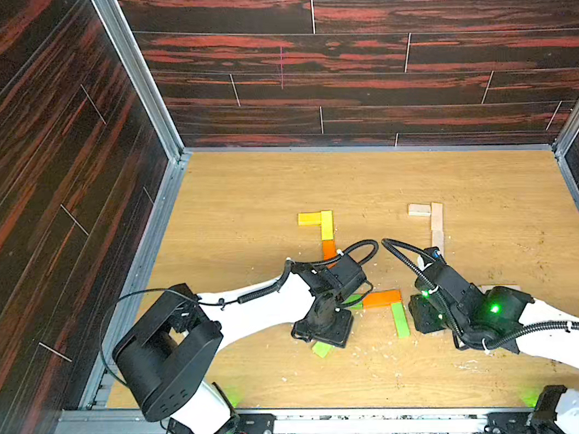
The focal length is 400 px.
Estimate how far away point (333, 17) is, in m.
0.915
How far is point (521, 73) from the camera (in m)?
1.043
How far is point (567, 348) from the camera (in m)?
0.495
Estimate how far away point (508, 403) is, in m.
0.791
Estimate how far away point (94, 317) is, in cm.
87.2
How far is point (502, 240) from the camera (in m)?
1.020
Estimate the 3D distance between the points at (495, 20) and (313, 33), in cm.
41.8
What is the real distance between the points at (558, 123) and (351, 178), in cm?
63.0
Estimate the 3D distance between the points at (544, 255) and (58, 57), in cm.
113.9
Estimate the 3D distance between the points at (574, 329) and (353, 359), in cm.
47.2
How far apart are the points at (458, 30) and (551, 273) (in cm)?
61.6
